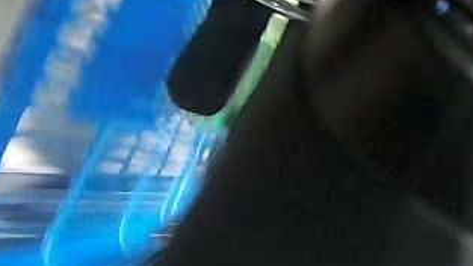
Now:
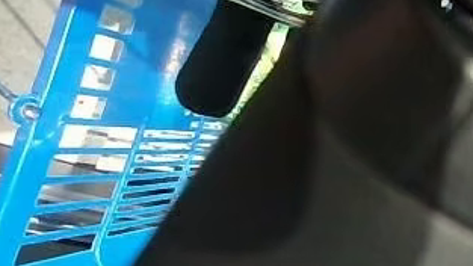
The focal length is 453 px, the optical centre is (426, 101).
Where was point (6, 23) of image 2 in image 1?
out of view
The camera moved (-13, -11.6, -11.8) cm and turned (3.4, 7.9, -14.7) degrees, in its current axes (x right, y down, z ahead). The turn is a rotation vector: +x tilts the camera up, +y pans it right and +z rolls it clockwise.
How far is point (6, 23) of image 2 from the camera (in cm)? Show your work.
In image 1: out of view, so can't triangulate
Estimated depth ≈ 40.6 cm
